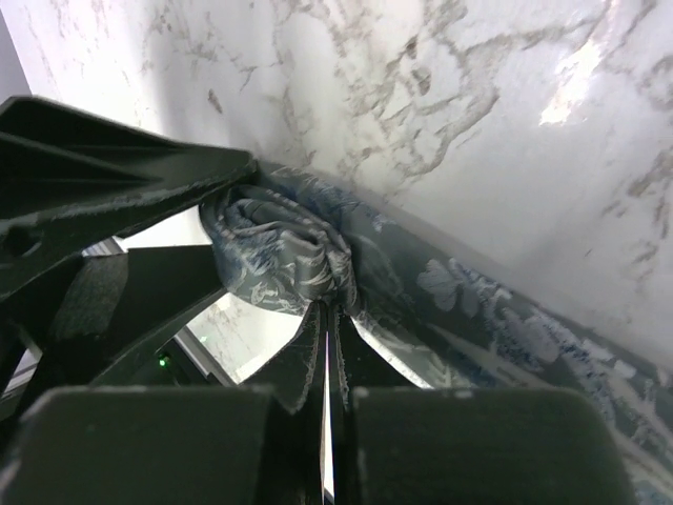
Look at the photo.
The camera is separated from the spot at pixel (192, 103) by 0.184 m.
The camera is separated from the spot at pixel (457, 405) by 0.033 m.
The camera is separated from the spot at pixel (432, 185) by 0.110 m.
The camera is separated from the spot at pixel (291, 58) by 0.128 m.
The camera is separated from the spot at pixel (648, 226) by 0.078 m.
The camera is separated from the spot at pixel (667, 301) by 0.080 m.
